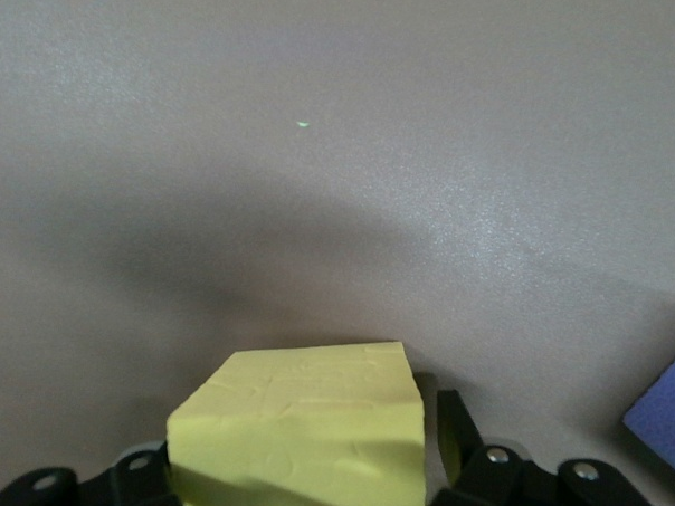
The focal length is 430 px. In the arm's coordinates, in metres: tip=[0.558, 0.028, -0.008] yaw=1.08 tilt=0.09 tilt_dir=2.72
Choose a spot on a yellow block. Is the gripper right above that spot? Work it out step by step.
Yellow block: at (302, 433)
Going straight down, the gripper lands at: (331, 402)
Offset right in the picture ≈ -0.002 m
Offset up in the picture ≈ 0.019 m, ignoring height (the point only appears below the landing spot because of the viewpoint)
Picture right, in the arm's axes = (cos(yaw), sin(yaw)) = (cos(1.08), sin(1.08)) = (0.471, 0.882)
Picture up, in the arm's axes = (-sin(yaw), cos(yaw)) = (-0.882, 0.471)
Move = offset right × picture right + offset up × picture up = -0.002 × (0.471, 0.882) + 0.019 × (-0.882, 0.471) = (-0.018, 0.007) m
New position = tip + move = (0.558, 0.028) + (-0.018, 0.007) = (0.540, 0.035) m
Distance to move = √((-0.018)² + 0.007²) = 0.019 m
Lined up (within 0.02 m)? 0.019 < 0.02, so yes
